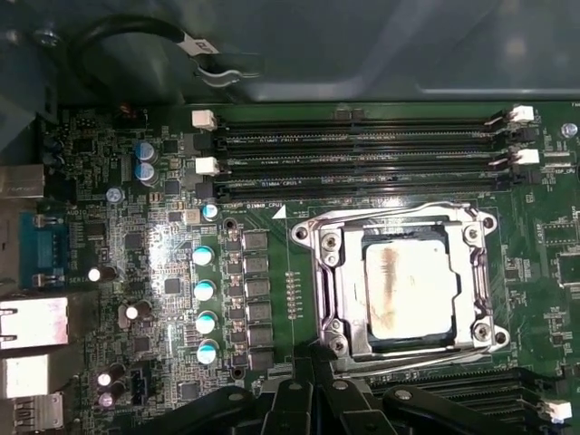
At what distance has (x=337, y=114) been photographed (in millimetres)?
172

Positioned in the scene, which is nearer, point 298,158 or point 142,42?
point 142,42

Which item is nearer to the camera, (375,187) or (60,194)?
(60,194)

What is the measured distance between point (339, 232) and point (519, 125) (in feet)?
0.332

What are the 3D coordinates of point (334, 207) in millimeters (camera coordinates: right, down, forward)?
(22, -7, 169)

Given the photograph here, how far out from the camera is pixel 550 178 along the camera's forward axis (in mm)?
184

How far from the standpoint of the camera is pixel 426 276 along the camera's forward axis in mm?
164

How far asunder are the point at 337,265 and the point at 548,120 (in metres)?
0.138

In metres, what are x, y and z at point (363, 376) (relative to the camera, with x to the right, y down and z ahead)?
(0.035, 0.071, 0.164)

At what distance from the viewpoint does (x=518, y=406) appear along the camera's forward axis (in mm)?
168

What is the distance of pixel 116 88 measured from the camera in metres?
0.146

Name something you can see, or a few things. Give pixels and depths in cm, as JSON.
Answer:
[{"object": "green motherboard", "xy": [136, 271], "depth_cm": 15.7}]

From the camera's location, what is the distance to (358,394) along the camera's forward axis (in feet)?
0.346

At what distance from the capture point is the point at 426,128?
0.176m

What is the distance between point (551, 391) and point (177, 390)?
166 mm

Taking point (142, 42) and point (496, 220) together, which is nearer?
point (142, 42)

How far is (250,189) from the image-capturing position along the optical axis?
0.163 metres

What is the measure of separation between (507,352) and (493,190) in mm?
80
